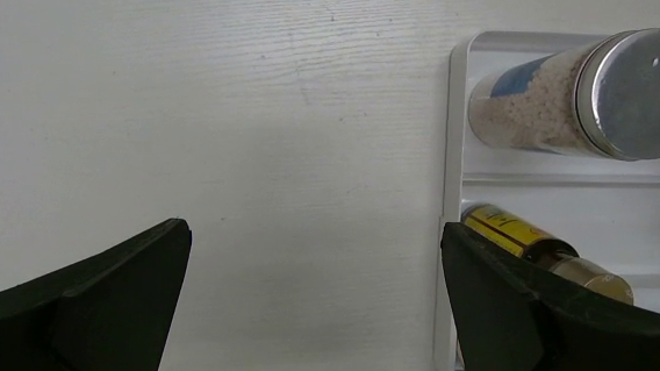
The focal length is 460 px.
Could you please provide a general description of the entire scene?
The photograph looks down on a pale tabletop with a visible grain, most of which is empty. A white tray at the right holds several cylindrical containers lying on their sides, including a clear jar of pale granules and one with a yellow label. Two black gripper fingers extend into view from the lower left and lower right, with the right one partly covering the tray.
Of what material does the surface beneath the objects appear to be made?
The surface appears to be pale wood, or a laminate with a wood-grain finish.
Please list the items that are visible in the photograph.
The photograph shows a white tray with raised ridges, a clear jar of pale granules with a silver-coloured lid, a container with a yellow label, another container with a tan or gold-toned end, a pale tabletop and two black gripper fingers.
is the tray at [454, 129] more right than the gripper fingers
Yes
